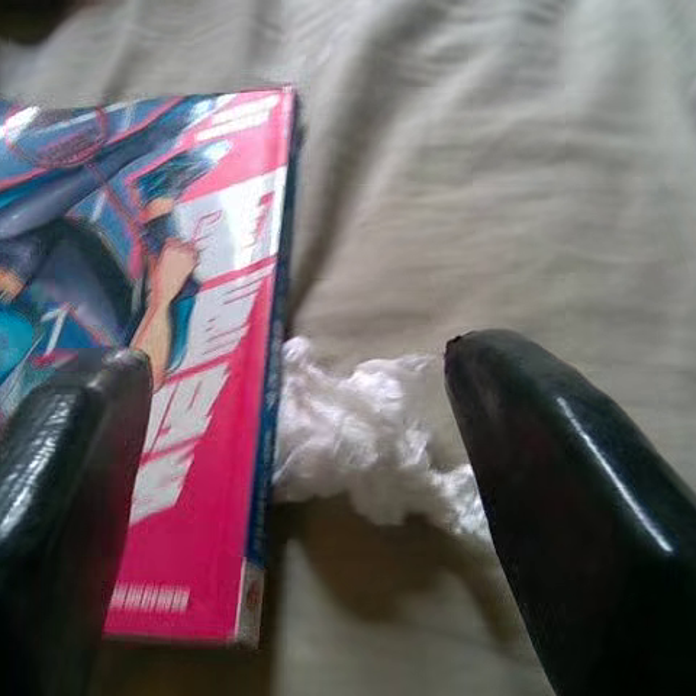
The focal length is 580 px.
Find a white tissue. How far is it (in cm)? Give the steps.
Pixel: (355, 435)
Opposite edges: (375, 522), (398, 358)
Span in the image = √((398 - 375)² + (522 - 358)²) = 166 px
Real span ≈ 4.7 cm
Depth = focal length · real span / span in the image = 580 · 4.7 / 166 = 16.4 cm
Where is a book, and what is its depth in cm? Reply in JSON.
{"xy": [60, 232], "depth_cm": 21.9}
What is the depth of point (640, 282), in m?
0.185
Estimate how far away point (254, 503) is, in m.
0.150
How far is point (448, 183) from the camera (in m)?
0.218
